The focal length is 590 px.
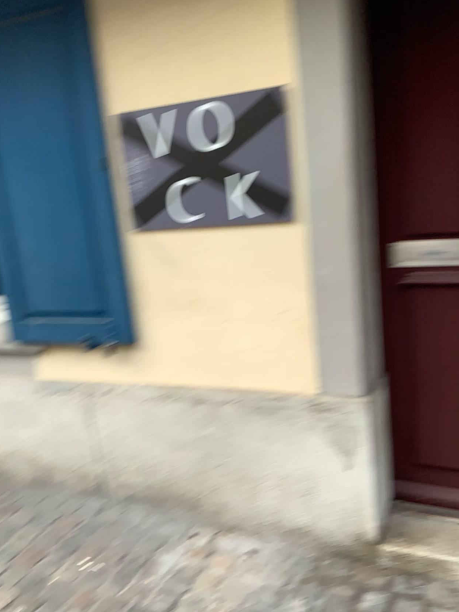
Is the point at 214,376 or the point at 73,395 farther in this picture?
the point at 73,395

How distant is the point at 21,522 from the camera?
7.76 ft

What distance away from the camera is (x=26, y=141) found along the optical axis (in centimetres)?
211

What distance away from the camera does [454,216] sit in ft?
5.85

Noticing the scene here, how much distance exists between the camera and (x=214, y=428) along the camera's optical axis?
2084mm

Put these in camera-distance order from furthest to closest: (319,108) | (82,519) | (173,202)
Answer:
(82,519) → (173,202) → (319,108)

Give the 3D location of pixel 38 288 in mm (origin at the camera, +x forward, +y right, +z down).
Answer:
(2246, -725, -67)

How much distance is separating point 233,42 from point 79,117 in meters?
0.60

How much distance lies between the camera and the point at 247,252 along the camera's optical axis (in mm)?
1890

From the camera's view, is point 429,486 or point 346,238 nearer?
point 346,238

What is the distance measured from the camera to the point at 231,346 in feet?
6.53

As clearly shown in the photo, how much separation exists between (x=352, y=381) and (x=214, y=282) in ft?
1.81

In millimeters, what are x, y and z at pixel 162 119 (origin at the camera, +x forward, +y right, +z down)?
(1880, -213, -588)

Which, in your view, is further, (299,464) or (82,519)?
(82,519)

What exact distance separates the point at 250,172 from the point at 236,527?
4.18 feet

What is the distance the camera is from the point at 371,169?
187cm

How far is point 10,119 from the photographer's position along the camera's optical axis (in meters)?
2.12

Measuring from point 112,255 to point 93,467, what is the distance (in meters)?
0.91

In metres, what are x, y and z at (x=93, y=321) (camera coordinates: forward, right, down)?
(2.18, -0.50, 0.06)

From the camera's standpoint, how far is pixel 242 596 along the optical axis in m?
1.87

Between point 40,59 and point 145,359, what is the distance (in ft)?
3.57

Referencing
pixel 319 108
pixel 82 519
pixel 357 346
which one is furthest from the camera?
pixel 82 519

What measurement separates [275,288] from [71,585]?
48.0 inches
